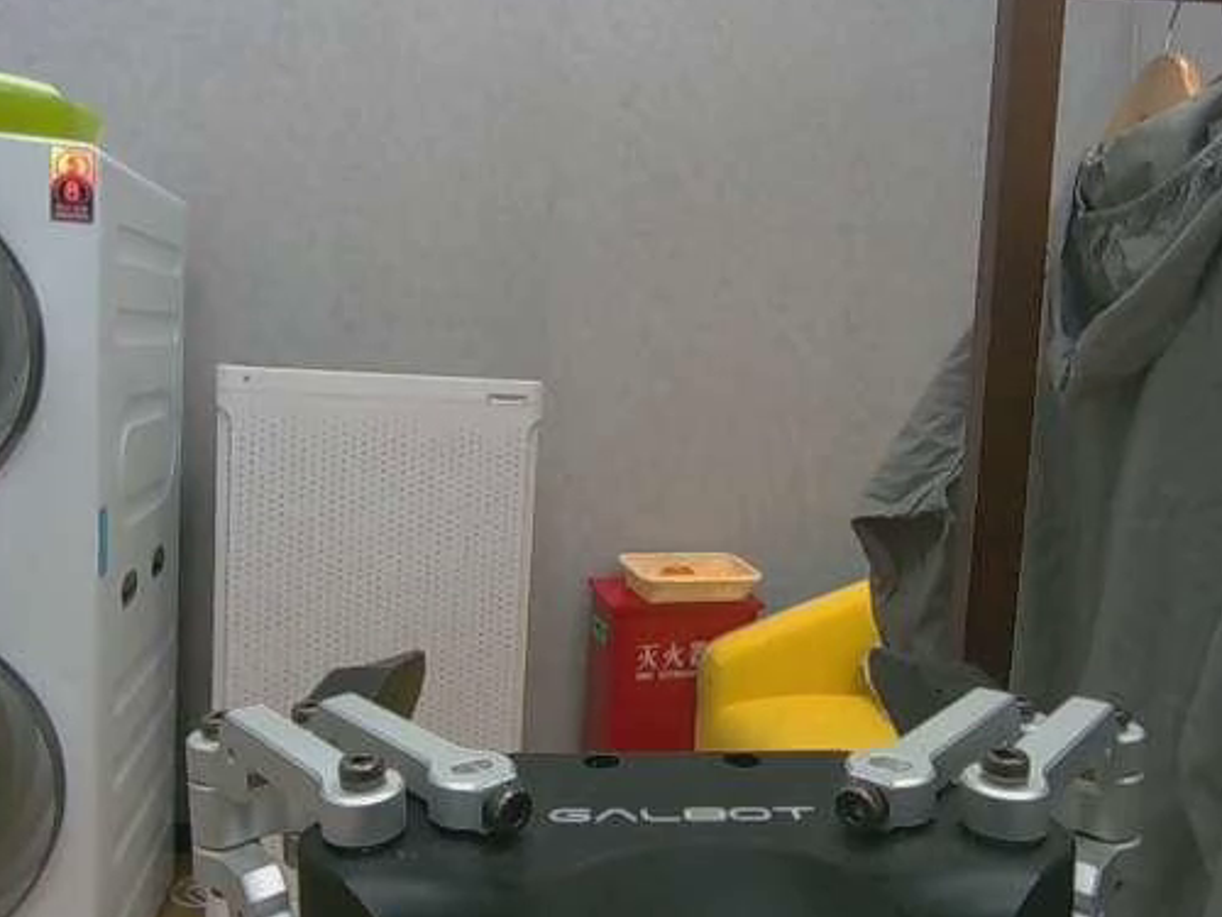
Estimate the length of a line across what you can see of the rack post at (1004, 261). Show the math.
Physical span ≈ 4.3 cm
Endpoints: (979, 259), (1042, 264)
Apparent span = √((1042 - 979)² + (264 - 259)²) = 63 px
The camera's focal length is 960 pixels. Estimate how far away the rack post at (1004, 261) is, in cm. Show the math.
Distance = focal length × physical span / apparent span = 960 × 4.3 / 63 = 65.5 cm
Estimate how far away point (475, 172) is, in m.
2.063
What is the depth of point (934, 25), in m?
2.327
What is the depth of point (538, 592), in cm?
218.2
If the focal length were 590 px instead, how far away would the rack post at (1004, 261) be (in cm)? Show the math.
Distance = focal length × physical span / apparent span = 590 × 4.3 / 63 = 40.3 cm
